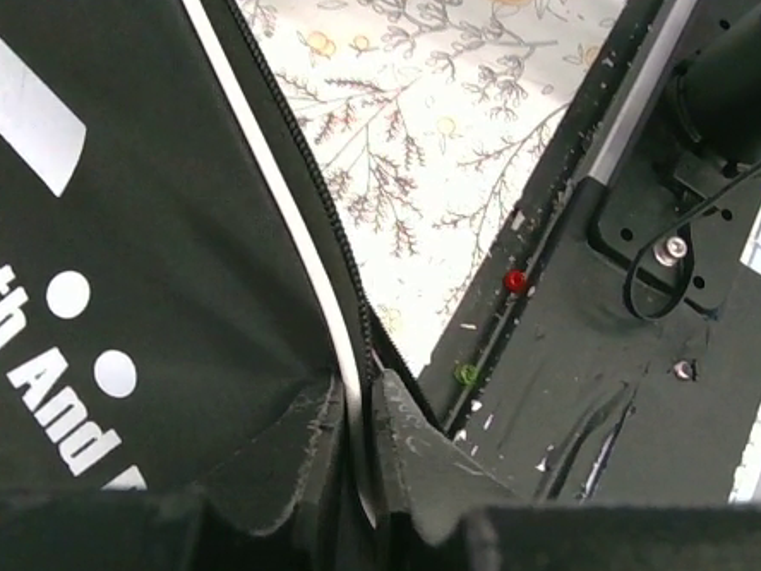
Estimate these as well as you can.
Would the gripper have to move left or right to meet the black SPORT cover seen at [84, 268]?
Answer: Left, judging by the image.
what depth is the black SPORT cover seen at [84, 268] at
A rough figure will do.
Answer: It's about 177 mm away.
